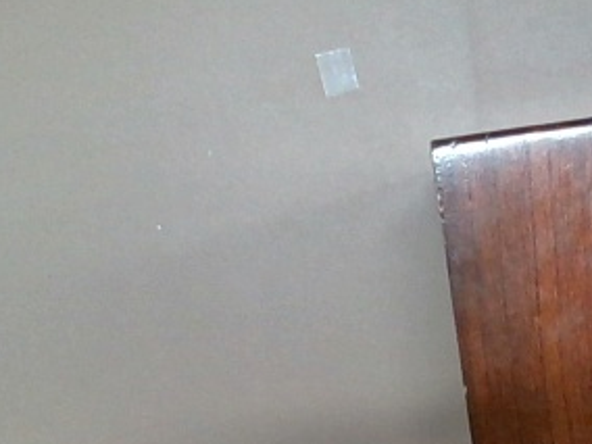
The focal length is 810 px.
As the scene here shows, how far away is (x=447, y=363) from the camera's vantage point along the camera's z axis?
56.2cm

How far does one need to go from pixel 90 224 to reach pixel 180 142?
3.42 inches

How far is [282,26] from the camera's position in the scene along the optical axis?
22.89 inches

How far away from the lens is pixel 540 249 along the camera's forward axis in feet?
1.146

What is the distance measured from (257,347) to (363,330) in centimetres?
7.8

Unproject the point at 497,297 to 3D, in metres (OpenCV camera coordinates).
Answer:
(0.090, 0.033, 0.352)

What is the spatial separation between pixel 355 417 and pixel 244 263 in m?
0.135

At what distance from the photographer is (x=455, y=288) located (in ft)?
1.167

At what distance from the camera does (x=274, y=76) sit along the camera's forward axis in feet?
1.912

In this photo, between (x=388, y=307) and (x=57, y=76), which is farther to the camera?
(x=57, y=76)

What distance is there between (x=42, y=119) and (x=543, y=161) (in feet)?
1.267

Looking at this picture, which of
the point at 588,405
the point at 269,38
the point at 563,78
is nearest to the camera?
the point at 588,405

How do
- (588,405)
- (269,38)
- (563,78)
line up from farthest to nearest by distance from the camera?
(269,38) > (563,78) > (588,405)

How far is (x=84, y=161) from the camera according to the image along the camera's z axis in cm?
60.7

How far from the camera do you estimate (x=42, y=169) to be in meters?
0.612

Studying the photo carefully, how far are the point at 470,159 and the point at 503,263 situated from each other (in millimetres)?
48

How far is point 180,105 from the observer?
594 mm

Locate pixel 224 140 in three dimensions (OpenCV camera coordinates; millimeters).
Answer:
(-47, -55, 589)

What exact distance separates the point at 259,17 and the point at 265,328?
213 mm

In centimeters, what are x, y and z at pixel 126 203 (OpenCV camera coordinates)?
(-11.7, -1.1, 60.2)

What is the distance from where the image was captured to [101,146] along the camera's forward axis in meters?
0.605

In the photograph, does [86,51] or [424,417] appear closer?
[424,417]

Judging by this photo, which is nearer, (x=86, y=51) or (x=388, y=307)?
(x=388, y=307)
